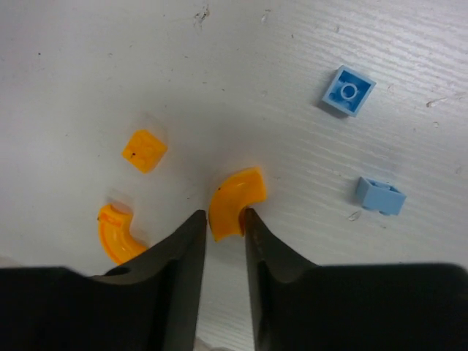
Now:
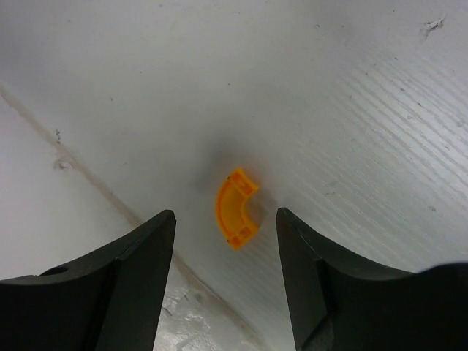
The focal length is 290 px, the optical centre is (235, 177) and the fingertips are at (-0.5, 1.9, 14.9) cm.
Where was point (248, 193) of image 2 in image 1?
[120, 225]
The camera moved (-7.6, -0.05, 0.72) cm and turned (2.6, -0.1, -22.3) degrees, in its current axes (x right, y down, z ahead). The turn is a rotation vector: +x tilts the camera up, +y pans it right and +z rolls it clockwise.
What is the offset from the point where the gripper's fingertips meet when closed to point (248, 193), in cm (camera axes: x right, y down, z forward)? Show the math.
Same point in image 1: (120, 225)
Lens distortion: small
Corrected for the turn = (120, 225) rotated by (-2.6, 0.1, 22.3) degrees = (108, 191)
Parallax in x = 108 - 248 = -140 px
Pixels from centre = 108 - 235 = -127 px
Depth = (focal length * move right - pixels from centre * move ahead) / parallax = (290 * (-7.6) - (-127) * 0.72) / (-140) = (-2204 - (-91.44)) / (-140) = -2112.56 / (-140) = 15.1 cm
Right of the camera = (x - centre x) * depth / focal length = (248 - 235) * 15.1 / 290 = 0.7 cm
Down from the camera = (y - centre y) * depth / focal length = (193 - 177) * 15.1 / 290 = 0.8 cm
Offset = (right, down, depth) - fingertips = (0.7, 0.8, 15.1) - (-0.5, 1.9, 14.9) = (1.2, -1.1, 0.2) cm
Between the fingers? maybe
